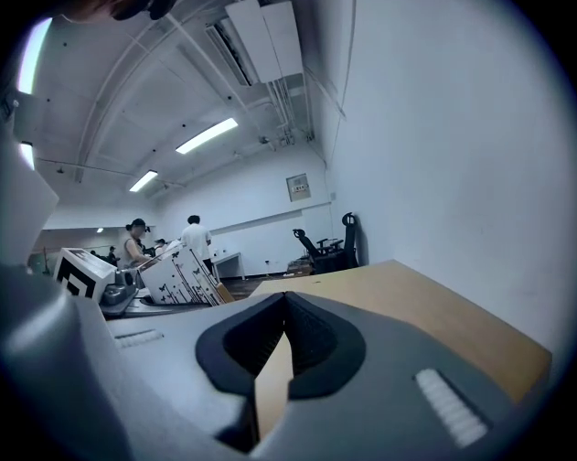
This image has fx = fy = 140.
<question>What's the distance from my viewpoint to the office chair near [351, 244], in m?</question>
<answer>1.47</answer>
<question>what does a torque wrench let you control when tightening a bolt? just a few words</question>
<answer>how tightly it's turned</answer>
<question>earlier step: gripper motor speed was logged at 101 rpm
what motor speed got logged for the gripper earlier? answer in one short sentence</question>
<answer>the gripper motor speed was logged at 101 rpm.</answer>
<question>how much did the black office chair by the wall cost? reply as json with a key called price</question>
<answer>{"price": "can't tell from the photo"}</answer>
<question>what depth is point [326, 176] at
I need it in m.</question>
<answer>2.61</answer>
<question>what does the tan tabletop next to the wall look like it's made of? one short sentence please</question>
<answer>it looks like it's made of wood or a wood-like board.</answer>
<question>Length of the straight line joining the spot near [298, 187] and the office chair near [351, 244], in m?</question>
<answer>1.75</answer>
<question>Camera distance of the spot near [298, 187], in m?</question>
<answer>2.77</answer>
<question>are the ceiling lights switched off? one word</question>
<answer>no</answer>
